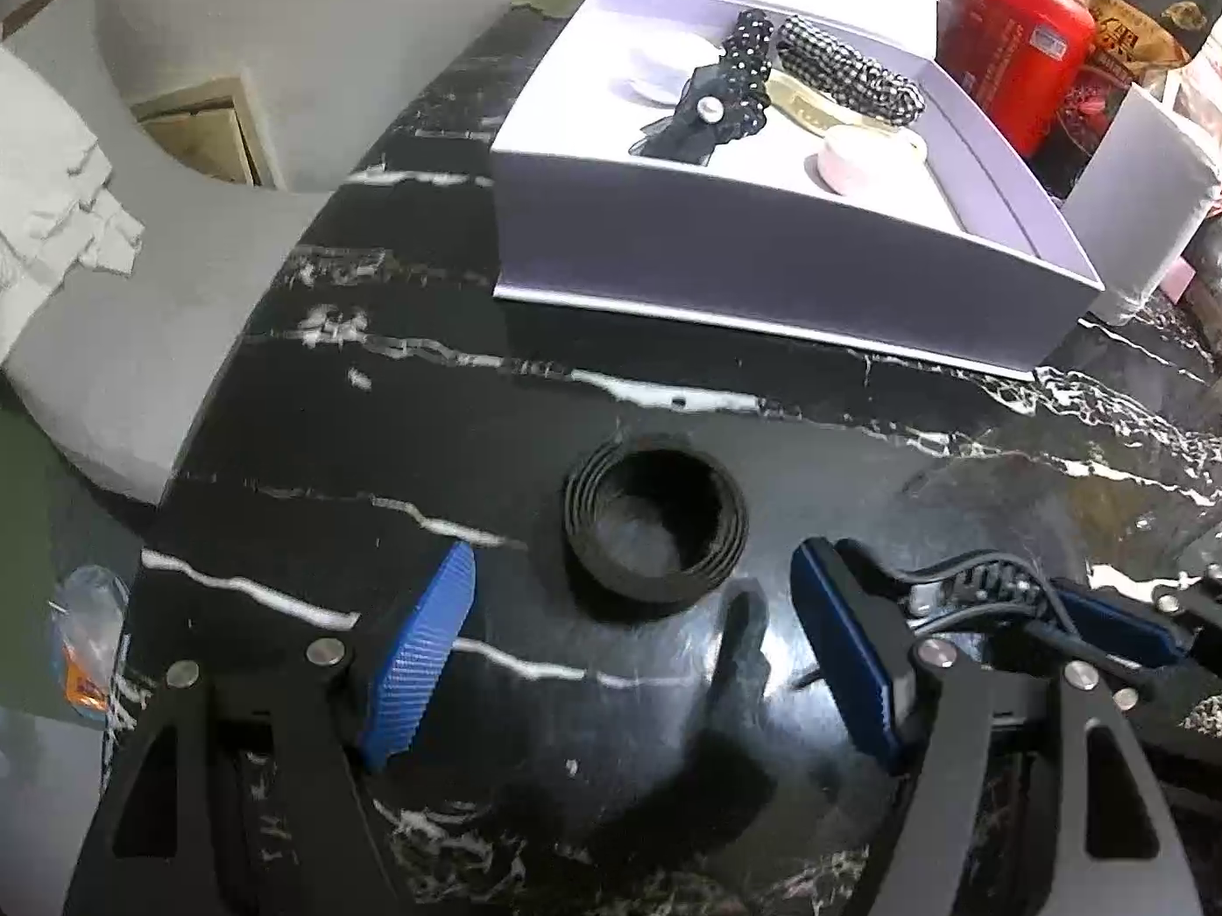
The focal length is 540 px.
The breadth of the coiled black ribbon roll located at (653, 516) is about 46 millimetres.
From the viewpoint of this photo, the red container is 243 millimetres away.
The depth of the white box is 149 millimetres.
